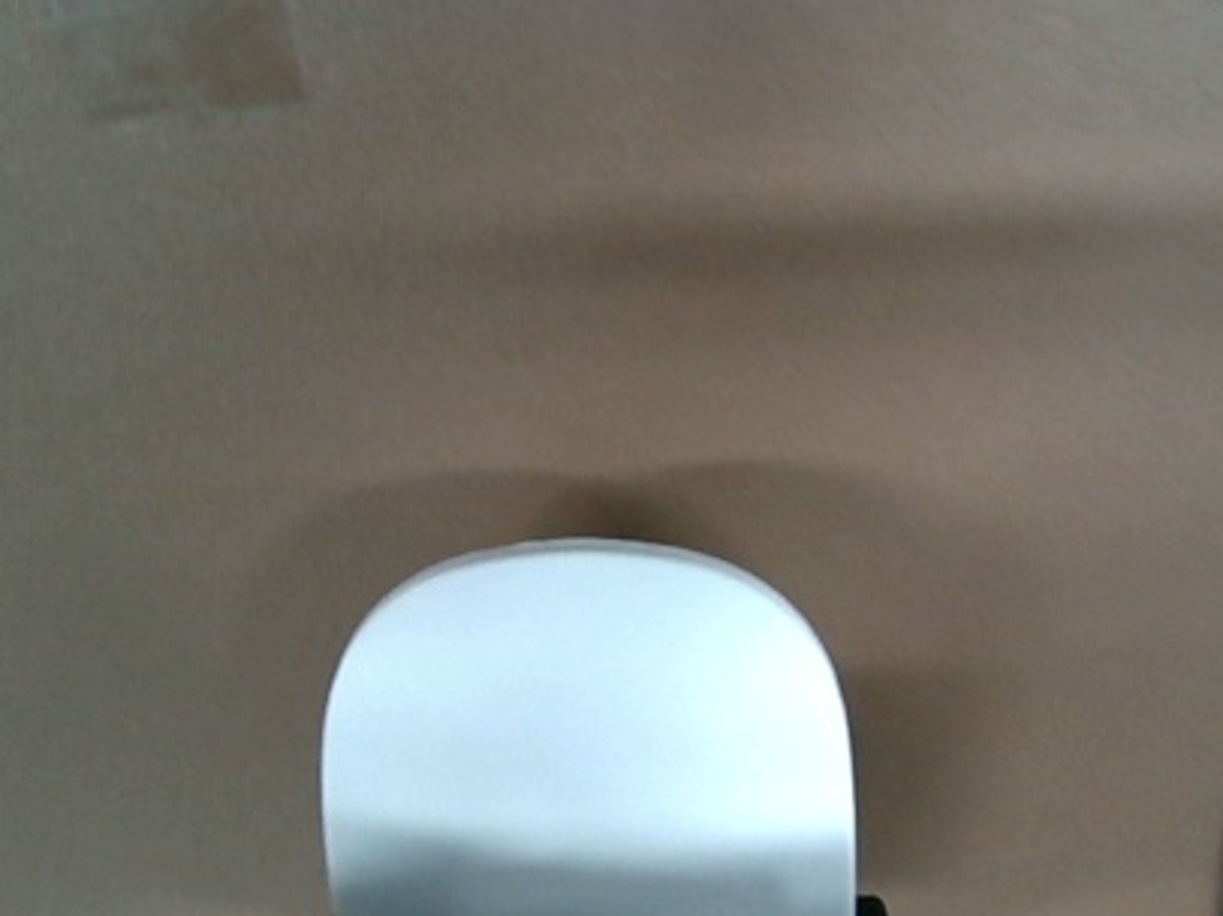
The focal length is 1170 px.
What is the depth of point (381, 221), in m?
0.13
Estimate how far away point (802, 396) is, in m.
0.14
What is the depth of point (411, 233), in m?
0.13
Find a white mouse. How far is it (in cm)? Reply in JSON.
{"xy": [588, 754], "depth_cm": 12.5}
